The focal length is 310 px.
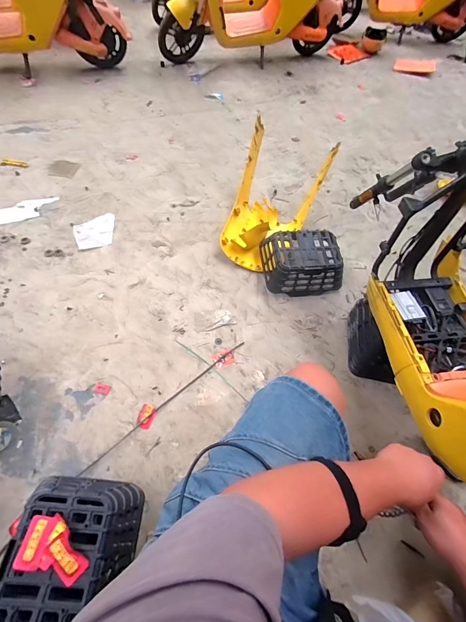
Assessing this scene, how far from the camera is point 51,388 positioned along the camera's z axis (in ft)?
3.21

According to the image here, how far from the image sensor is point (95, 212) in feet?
4.77

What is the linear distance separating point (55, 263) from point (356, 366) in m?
1.22

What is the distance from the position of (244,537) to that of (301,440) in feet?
0.65

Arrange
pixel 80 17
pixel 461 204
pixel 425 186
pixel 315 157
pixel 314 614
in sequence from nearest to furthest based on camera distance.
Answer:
pixel 314 614 → pixel 461 204 → pixel 425 186 → pixel 315 157 → pixel 80 17

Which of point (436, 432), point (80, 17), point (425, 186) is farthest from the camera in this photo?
point (80, 17)

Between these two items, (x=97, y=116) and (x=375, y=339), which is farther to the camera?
(x=97, y=116)

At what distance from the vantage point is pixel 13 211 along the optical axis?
4.630 feet

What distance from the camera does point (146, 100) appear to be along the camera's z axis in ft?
6.89

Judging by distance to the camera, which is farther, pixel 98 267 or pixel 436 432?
pixel 98 267

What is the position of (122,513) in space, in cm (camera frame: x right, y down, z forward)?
(-25.6, 47.0, 71.6)

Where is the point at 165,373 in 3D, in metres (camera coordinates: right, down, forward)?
(-0.227, 0.210, 1.032)

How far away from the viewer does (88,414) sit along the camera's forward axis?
94.4 centimetres

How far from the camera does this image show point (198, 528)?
257 millimetres

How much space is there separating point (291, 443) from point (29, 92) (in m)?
2.71

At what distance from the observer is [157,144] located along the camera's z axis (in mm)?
1802

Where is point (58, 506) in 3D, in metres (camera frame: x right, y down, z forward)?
(-0.381, 0.428, 0.675)

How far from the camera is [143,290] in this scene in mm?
1215

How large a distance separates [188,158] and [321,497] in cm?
180.0

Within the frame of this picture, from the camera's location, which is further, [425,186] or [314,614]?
[425,186]

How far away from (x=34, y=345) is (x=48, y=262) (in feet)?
1.26

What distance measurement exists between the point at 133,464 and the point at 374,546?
675mm

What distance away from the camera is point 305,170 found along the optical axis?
1.71 metres
